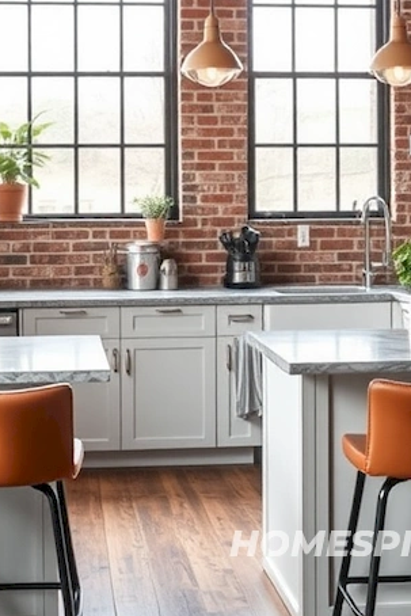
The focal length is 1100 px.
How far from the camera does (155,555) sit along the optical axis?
4.68m

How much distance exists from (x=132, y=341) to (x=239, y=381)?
2.03 ft

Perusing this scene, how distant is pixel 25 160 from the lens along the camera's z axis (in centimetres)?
650

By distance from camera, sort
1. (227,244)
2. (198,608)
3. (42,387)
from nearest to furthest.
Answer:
(42,387)
(198,608)
(227,244)

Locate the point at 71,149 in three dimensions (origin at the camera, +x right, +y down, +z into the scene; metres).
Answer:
(-0.82, -0.96, 6.61)

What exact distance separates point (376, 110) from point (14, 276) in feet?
8.12

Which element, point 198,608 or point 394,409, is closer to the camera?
point 394,409

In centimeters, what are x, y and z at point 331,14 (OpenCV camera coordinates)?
(79, -183, 678)

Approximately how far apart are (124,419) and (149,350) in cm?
40

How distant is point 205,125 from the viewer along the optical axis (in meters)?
6.57

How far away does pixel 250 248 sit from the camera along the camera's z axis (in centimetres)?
645

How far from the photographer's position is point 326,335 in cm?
435

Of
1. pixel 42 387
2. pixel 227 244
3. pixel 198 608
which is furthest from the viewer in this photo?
pixel 227 244

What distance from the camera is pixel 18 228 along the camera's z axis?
6467mm

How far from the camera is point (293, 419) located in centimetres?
393

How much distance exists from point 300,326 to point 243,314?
32cm

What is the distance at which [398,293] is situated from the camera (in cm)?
618

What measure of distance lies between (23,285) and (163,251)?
0.86 metres

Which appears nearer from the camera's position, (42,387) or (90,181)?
(42,387)

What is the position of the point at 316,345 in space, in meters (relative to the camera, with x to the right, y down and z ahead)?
(0.40, 0.13, 4.02)

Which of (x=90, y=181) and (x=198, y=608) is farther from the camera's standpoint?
(x=90, y=181)

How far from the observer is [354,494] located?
3.68m

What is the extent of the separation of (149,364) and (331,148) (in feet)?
6.25
